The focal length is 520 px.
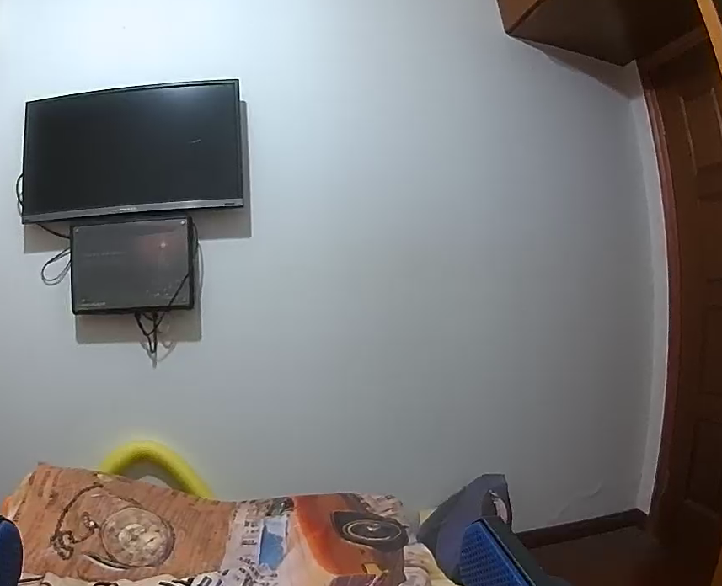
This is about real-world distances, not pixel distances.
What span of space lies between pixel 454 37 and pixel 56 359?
1.882 meters

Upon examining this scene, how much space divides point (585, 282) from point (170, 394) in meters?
1.603

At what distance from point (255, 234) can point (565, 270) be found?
3.844 feet

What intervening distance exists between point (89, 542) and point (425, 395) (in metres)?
1.271

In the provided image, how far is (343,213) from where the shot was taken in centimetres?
171.7

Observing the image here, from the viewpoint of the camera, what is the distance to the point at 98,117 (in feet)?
4.840

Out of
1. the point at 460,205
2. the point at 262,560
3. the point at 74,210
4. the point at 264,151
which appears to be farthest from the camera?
the point at 460,205

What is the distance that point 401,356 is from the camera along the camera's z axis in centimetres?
174.5

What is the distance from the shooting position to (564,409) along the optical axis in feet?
6.263

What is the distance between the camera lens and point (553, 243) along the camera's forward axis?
191.2 centimetres

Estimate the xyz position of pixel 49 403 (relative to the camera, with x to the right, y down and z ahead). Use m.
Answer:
(-1.016, 0.347, 1.458)

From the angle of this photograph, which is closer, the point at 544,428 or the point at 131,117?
the point at 131,117

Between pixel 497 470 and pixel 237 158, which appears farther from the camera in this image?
pixel 497 470

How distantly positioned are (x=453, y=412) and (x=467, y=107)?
3.635ft

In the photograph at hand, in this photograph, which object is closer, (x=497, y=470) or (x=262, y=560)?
(x=262, y=560)

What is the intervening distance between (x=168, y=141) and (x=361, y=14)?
2.916ft

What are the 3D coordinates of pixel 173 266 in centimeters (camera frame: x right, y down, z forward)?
(-56.2, -8.9, 151.1)

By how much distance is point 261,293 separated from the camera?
164.3 cm

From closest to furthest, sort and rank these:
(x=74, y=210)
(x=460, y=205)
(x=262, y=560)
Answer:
(x=262, y=560) < (x=74, y=210) < (x=460, y=205)

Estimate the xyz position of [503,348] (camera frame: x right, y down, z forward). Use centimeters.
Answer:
(52.3, 18.6, 184.3)

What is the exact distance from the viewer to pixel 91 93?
4.830 ft

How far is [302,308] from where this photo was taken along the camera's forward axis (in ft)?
5.483

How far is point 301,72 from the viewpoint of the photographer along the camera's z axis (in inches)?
67.33
